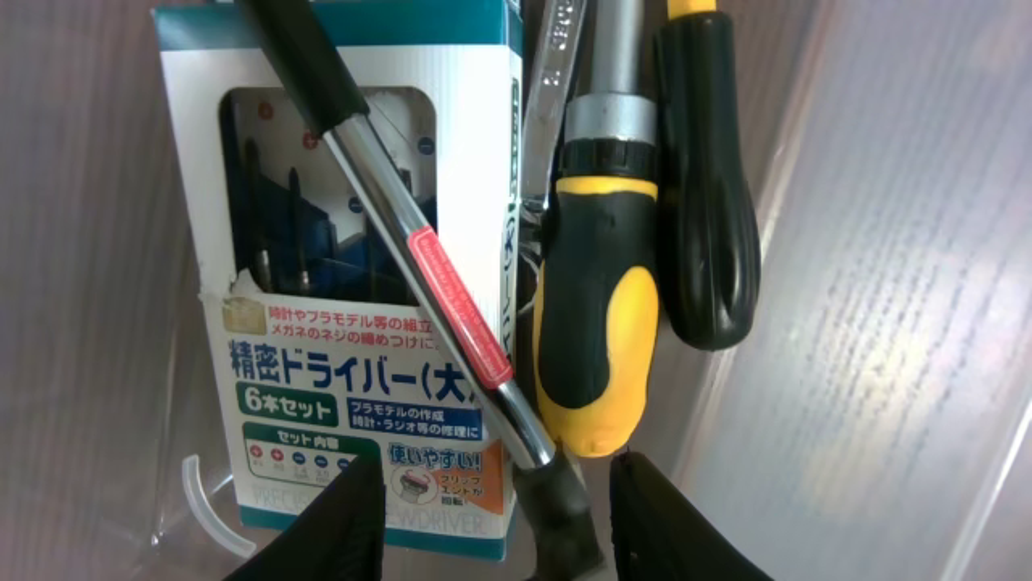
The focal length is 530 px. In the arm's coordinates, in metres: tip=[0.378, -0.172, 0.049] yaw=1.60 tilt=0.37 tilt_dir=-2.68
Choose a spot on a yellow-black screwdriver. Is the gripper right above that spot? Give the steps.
Yellow-black screwdriver: pixel (597, 304)
Where the gripper would land: (549, 383)
Error right in the picture ≈ 0.014 m
Error up in the picture ≈ 0.030 m
Picture right, in the arm's axes = (cos(yaw), sin(yaw)) = (cos(1.60), sin(1.60)) = (-0.029, 1.000)
Picture up, in the arm's axes = (-sin(yaw), cos(yaw)) = (-1.000, -0.029)
Move = error right × picture right + error up × picture up = 0.014 × (-0.029, 1.000) + 0.030 × (-1.000, -0.029) = (-0.030, 0.013) m
Target = tip + move = (0.378, -0.172) + (-0.030, 0.013) = (0.348, -0.159) m
Distance to move = √((-0.030)² + 0.013²) = 0.033 m
Lined up (within 0.02 m)? 0.033 ≥ 0.02, so no
